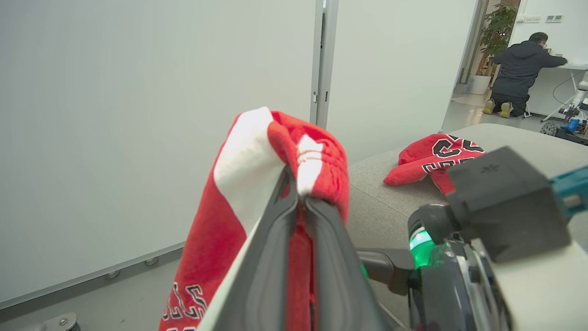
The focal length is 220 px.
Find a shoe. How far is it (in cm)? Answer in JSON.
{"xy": [507, 108], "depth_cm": 302.5}
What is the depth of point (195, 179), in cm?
62.4
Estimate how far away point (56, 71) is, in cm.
38.9
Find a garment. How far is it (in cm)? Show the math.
Location: (525, 58)
Edges: (507, 48), (534, 81)
Size in the image = √((534 - 507)² + (81 - 48)²) = 43 px
True size ≈ 52.9 cm
Distance from the camera = focal length × true size / size in the image = 220 × 52.9 / 43 = 270.7 cm
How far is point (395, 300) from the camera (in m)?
0.431
